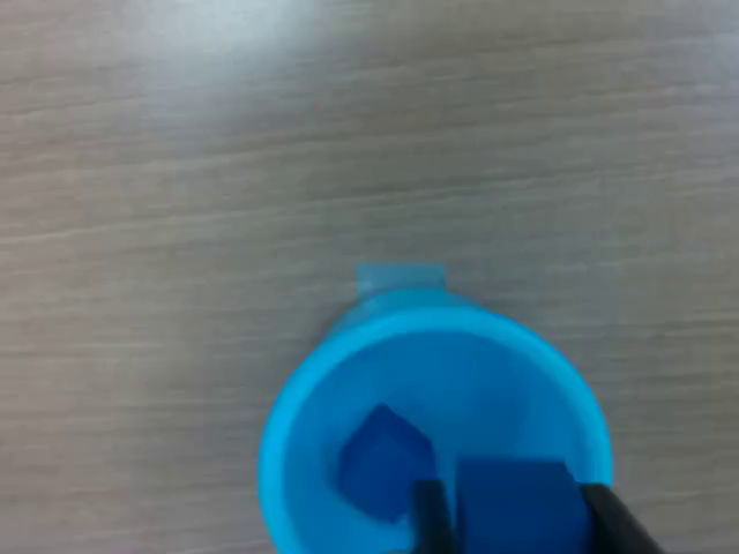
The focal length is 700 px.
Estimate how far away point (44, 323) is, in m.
0.266
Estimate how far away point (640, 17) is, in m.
0.248
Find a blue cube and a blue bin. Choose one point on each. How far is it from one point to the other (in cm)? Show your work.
Blue cube: at (388, 455), depth ≈ 24.2 cm
Blue bin: at (489, 391), depth ≈ 26.0 cm
Difference in the image plane ≈ 4.2 cm
Depth difference = 26.0 - 24.2 = 1.8 cm
Straight-line distance = √(difference in the image plane² + depth difference²) = √(4.2² + 1.8²) = 4.6 cm
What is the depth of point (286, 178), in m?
0.257
